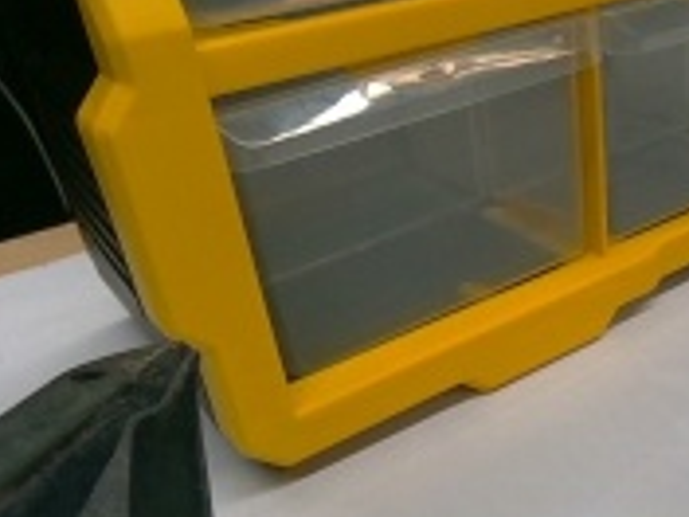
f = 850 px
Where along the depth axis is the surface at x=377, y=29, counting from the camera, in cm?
21.9 cm
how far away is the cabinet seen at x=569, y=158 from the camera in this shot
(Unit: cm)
27.1 cm
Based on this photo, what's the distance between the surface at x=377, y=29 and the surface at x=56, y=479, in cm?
16.5 cm
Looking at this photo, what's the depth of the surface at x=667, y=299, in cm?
30.0 cm
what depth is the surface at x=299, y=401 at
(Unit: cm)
24.3 cm
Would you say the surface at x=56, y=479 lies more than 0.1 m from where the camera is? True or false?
False
